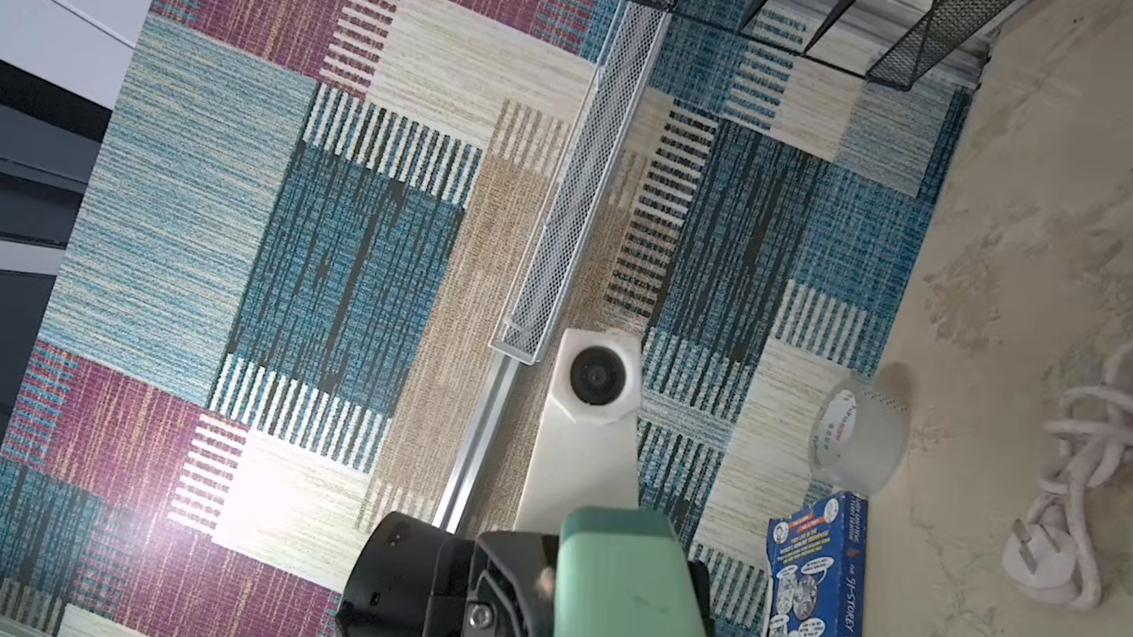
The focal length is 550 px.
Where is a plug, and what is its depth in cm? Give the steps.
Position in the image: (1038, 551)
Endpoints: (1034, 599), (1052, 527)
Size in the image = √((1052 − 1034)² + (599 − 527)²) = 74 px
Actual size ≈ 3.7 cm
Distance from the camera = focal length × actual size / size in the image = 550 × 3.7 / 74 = 27.5 cm
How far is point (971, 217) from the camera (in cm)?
50.9
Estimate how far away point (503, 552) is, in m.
0.16
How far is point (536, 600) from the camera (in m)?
0.13
